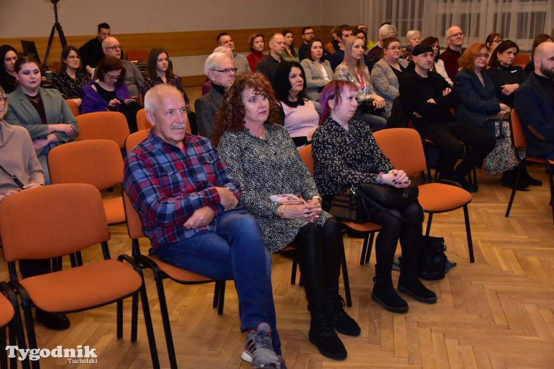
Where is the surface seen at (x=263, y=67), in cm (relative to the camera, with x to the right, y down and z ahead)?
(-14, -126, 584)

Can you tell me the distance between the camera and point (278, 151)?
2.70 m

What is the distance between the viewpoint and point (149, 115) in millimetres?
2461

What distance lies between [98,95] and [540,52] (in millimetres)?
3638

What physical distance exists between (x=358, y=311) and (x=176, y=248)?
1.05 meters

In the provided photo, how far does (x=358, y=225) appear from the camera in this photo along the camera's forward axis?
279cm

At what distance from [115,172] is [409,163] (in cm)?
176

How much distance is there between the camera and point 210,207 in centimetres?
237

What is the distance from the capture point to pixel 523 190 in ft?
15.3

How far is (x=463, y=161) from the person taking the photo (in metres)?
4.62

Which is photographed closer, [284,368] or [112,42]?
[284,368]

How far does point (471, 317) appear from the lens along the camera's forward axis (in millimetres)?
2701

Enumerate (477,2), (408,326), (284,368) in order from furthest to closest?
(477,2) > (408,326) > (284,368)

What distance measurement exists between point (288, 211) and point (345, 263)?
0.47 meters

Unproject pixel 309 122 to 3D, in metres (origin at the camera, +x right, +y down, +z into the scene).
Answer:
(0.24, -0.45, 3.98)

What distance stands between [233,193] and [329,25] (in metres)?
10.3

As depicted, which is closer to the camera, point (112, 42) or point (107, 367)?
point (107, 367)

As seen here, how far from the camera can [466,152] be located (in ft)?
16.0

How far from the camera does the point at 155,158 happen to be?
2.35 metres

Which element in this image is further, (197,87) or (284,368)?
(197,87)

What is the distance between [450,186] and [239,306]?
1724mm

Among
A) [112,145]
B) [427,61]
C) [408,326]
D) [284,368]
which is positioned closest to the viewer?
[284,368]

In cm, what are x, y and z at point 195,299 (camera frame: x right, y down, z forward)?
(-45, 63, 297)
